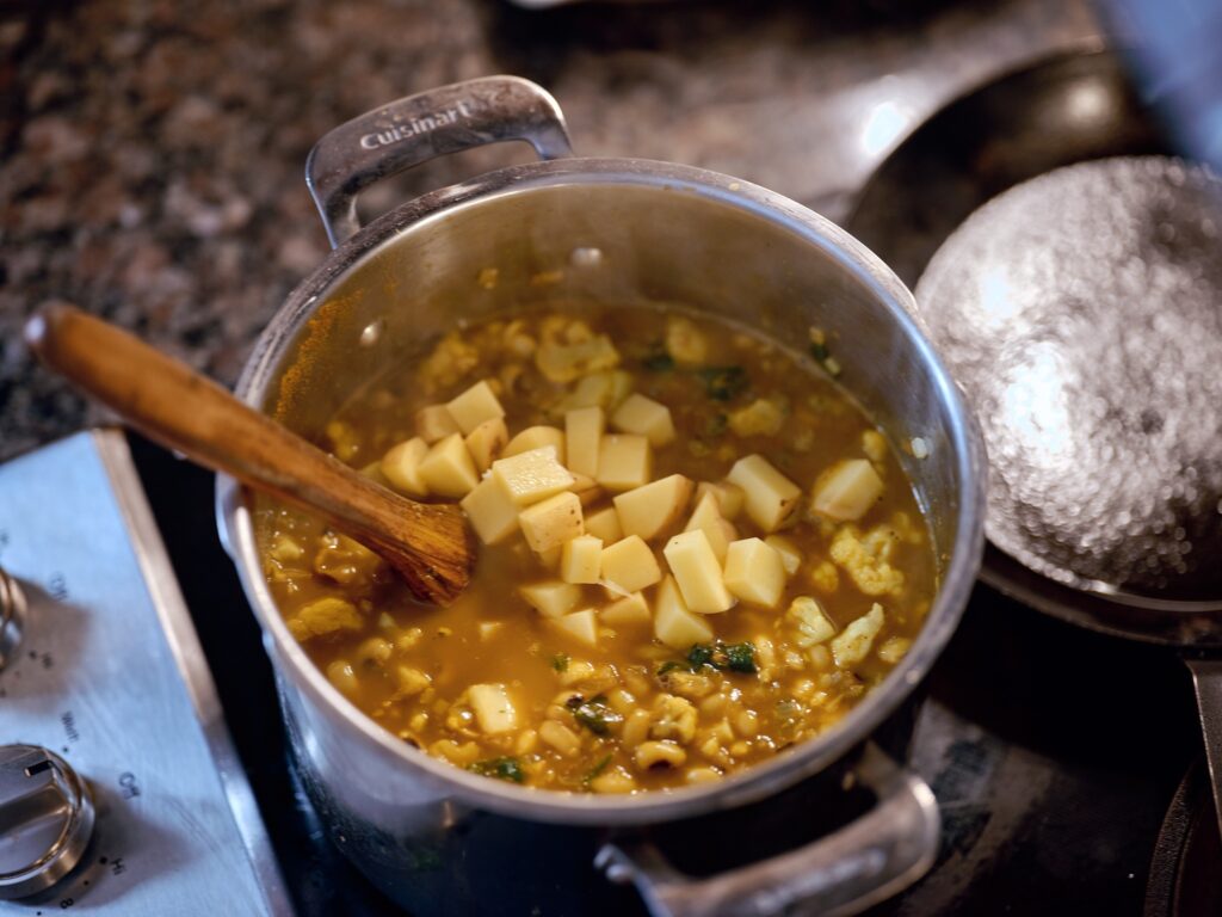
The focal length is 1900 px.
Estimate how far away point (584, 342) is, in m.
0.746
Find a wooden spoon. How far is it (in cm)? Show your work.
Position in the image: (253, 448)
Edge pixels: (30, 322), (469, 572)
Apparent size = sqrt((469 - 30)^2 + (572 - 322)^2) = 505 px
Actual size: about 15.0 cm
Distance = focal length * actual size / apparent size = 1900 * 15.0 / 505 = 56.4 cm
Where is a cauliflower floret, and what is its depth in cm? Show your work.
Position in the image: (572, 350)
Edge pixels: (538, 346), (618, 356)
Apparent size = sqrt((618 - 538)^2 + (356 - 346)^2) = 81 px
Actual size: about 3.2 cm
Distance = focal length * actual size / apparent size = 1900 * 3.2 / 81 = 75.1 cm
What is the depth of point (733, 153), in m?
0.890
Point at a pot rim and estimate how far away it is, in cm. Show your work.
Position in the image: (650, 800)
Edge pixels: (241, 397), (974, 579)
Apparent size = sqrt((974 - 241)^2 + (579 - 397)^2) = 755 px
Actual size: about 22.9 cm
Distance = focal length * actual size / apparent size = 1900 * 22.9 / 755 = 57.6 cm
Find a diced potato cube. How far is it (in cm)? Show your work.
Position in the image: (698, 572)
Edge pixels: (679, 535), (716, 611)
Apparent size = sqrt((716 - 679)^2 + (611 - 535)^2) = 85 px
Actual size: about 3.0 cm
Distance = focal length * actual size / apparent size = 1900 * 3.0 / 85 = 67.1 cm
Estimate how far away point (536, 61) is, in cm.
91.7
